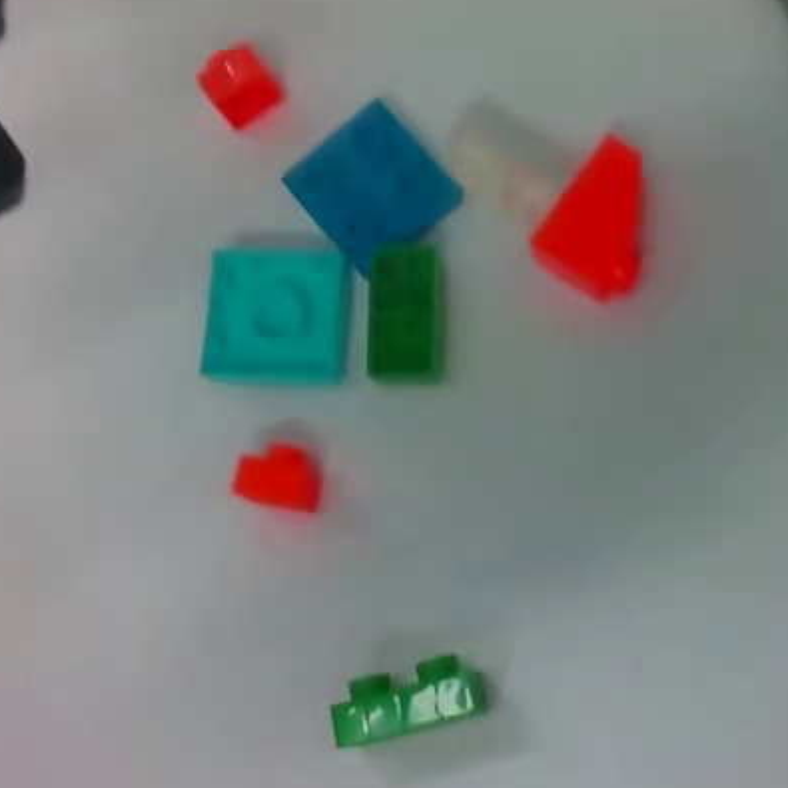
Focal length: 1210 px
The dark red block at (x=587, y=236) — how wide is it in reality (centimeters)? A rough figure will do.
Roughly 3 centimeters
